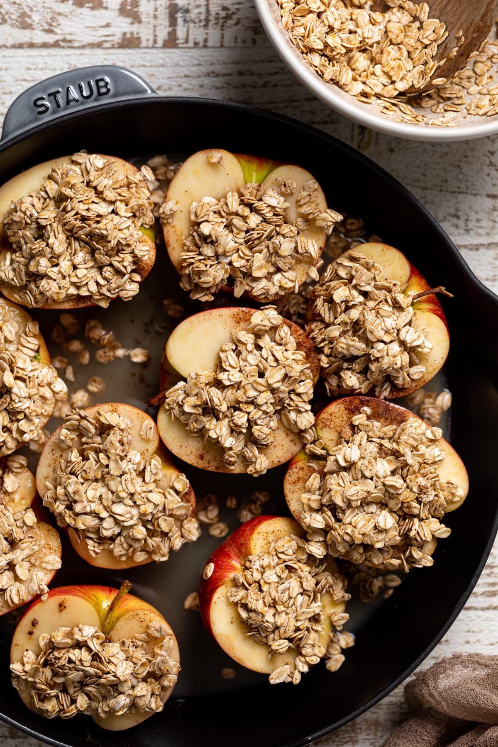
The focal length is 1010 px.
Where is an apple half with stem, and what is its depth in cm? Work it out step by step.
Position in the image: (340, 427)
Endpoints: (300, 451), (464, 466)
Apparent size = √((464 - 300)² + (466 - 451)²) = 165 px
Real size ≈ 7.2 cm
Distance = focal length × real size / apparent size = 1010 × 7.2 / 165 = 44.1 cm
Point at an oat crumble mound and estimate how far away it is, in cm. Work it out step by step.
Position in the image: (251, 240)
Endpoints: (182, 261), (339, 215)
Apparent size = √((339 - 182)² + (261 - 215)²) = 164 px
Real size ≈ 7.0 cm
Distance = focal length × real size / apparent size = 1010 × 7.0 / 164 = 43.1 cm
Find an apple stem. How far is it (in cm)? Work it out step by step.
Position in the image: (115, 604)
Endpoints: (102, 632), (128, 581)
Apparent size = √((128 - 102)² + (632 - 581)²) = 57 px
Real size ≈ 2.4 cm
Distance = focal length × real size / apparent size = 1010 × 2.4 / 57 = 42.5 cm
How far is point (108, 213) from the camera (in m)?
0.425
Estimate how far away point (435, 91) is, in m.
0.452
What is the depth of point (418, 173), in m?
0.473
